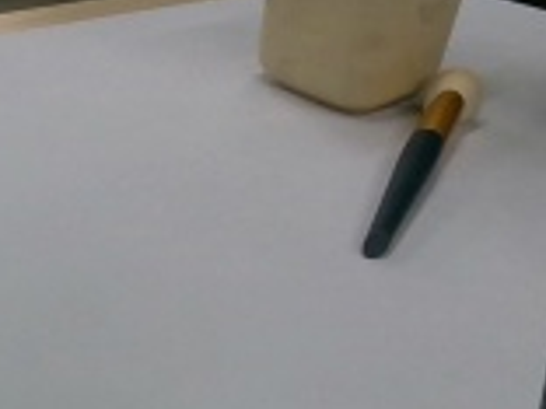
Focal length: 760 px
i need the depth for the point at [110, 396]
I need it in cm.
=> Somewhere near 21.1 centimeters.
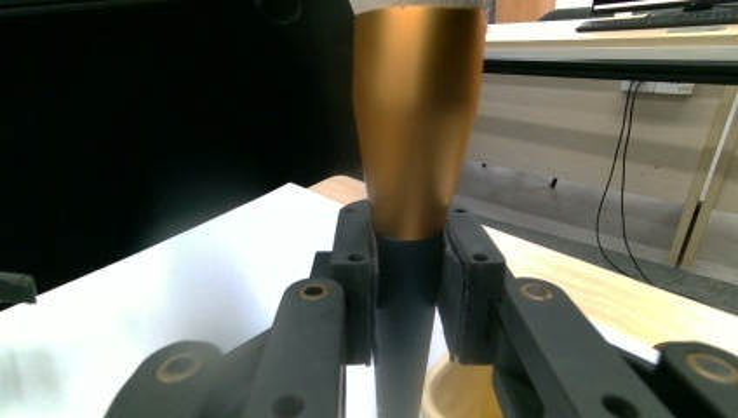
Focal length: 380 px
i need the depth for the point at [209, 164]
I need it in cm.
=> Somewhere near 128.3 centimeters.
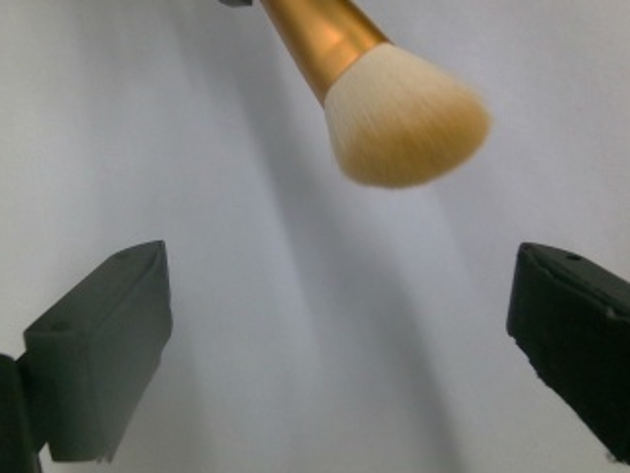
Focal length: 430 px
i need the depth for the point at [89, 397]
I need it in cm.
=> Somewhere near 6.4 centimeters.
